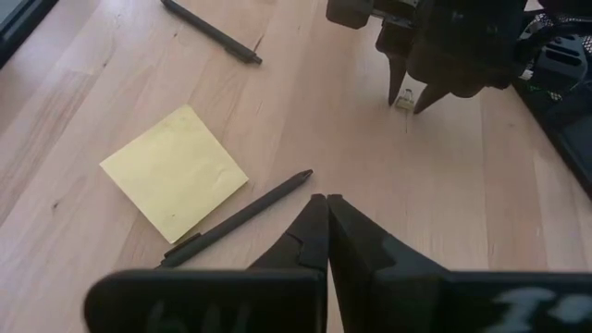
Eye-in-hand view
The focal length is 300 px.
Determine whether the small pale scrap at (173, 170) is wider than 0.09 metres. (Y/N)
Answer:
N
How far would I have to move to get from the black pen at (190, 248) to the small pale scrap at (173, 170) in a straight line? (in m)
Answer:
around 0.059 metres
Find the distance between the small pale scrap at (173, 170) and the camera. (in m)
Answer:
around 0.226 metres
